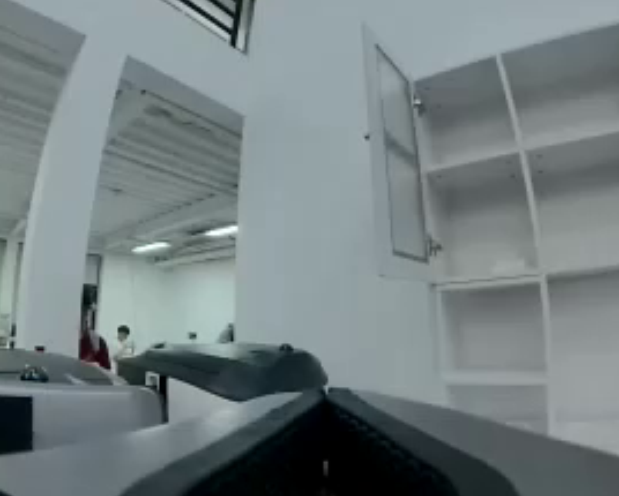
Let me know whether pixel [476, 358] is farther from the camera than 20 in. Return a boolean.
true
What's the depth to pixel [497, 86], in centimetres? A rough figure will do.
The depth is 100 cm.
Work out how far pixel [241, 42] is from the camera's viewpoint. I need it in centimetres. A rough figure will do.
I'd estimate 236 cm.
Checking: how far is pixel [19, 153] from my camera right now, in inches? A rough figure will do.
The camera is 114 in from pixel [19, 153].
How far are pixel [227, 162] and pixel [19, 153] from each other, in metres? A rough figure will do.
They're about 2.18 m apart.
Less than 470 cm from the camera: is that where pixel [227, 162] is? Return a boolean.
true
